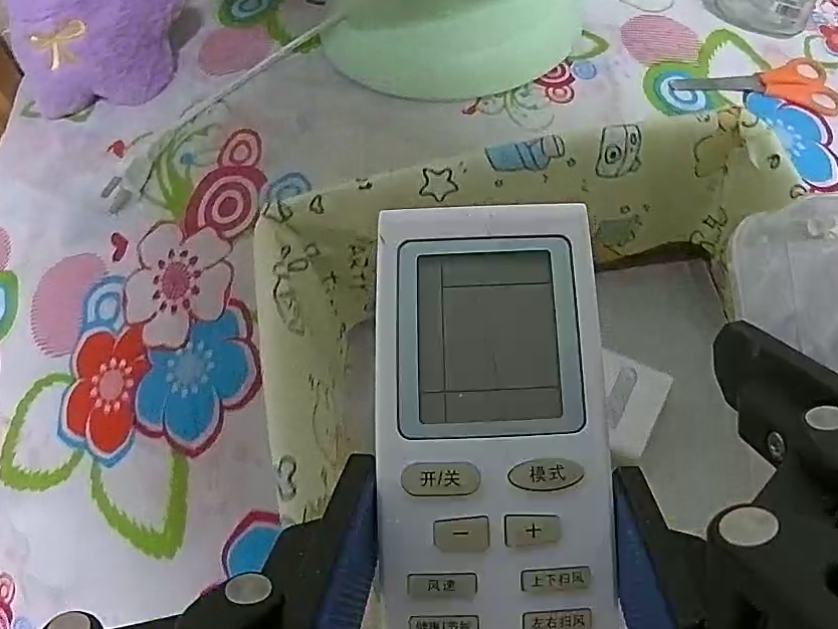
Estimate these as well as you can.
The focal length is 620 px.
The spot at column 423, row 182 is 3.8 inches above the tabletop.
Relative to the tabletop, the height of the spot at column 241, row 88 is 0.0 inches.
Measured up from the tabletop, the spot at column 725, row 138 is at 3.7 inches.
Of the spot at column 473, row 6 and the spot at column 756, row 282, the spot at column 756, row 282 is higher.
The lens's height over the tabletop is 10.4 inches.
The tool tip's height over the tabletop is 5.2 inches.
